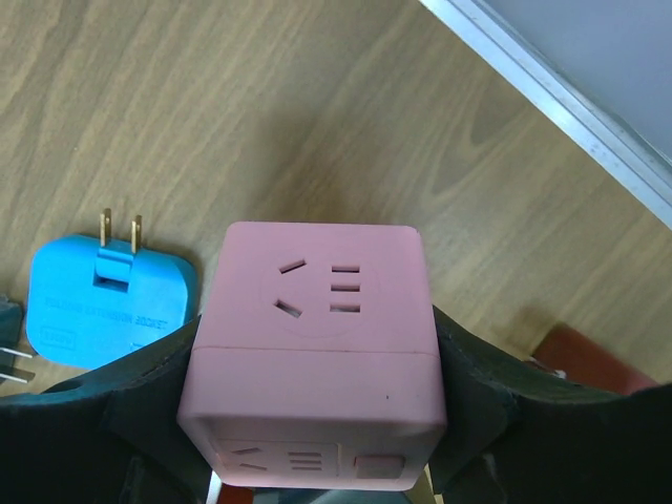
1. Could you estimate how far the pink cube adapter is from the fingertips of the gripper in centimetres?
5.8
